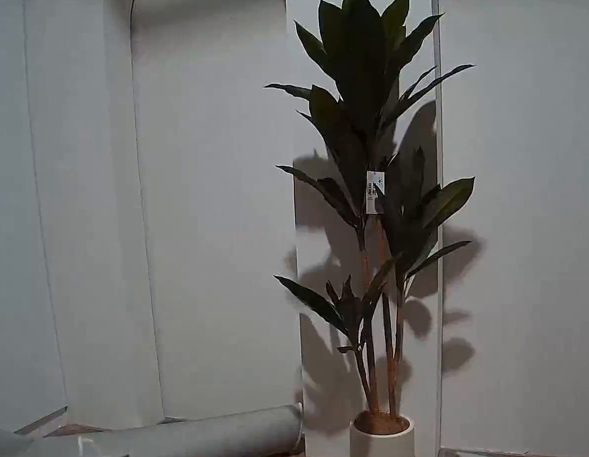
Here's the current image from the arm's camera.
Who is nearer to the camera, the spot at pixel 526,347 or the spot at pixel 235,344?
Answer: The spot at pixel 526,347
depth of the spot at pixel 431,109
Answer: 5.2 feet
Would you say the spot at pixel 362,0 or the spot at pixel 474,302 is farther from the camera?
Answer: The spot at pixel 474,302
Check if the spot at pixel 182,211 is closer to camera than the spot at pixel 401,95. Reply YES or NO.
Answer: NO
